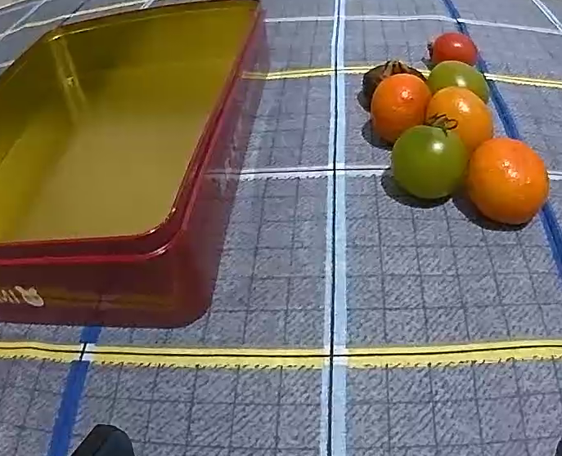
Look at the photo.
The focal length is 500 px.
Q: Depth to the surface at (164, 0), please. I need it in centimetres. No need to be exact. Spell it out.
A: fifty centimetres
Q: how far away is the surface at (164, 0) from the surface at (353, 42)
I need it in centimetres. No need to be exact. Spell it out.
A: twenty-five centimetres
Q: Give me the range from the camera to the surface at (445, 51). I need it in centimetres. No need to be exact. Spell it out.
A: thirty-one centimetres
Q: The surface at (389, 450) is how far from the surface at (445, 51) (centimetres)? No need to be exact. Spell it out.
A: twenty-six centimetres
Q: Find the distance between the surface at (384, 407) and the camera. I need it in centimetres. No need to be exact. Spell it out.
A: sixteen centimetres
